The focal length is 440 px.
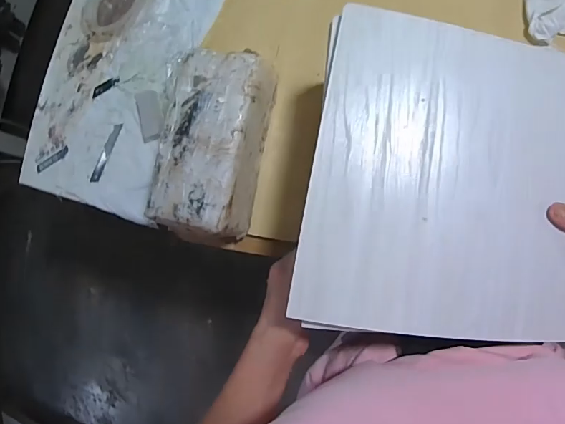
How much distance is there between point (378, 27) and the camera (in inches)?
14.30

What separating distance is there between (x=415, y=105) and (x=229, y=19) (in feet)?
1.241

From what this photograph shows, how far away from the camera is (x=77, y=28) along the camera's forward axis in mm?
694

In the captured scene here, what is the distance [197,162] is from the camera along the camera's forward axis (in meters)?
0.474

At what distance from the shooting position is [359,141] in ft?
1.182

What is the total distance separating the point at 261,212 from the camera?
1.837ft

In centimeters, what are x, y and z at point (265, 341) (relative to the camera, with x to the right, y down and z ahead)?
(-1.9, 12.3, 40.6)

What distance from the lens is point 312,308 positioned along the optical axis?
35.7cm

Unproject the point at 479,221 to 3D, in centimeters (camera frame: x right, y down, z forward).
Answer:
(16.7, 1.2, 35.3)

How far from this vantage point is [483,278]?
352 mm

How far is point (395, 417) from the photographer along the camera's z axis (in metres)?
0.252

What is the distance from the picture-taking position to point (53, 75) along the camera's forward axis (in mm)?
692

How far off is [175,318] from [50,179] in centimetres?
95.9

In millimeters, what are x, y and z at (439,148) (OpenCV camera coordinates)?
(134, -52, 357)
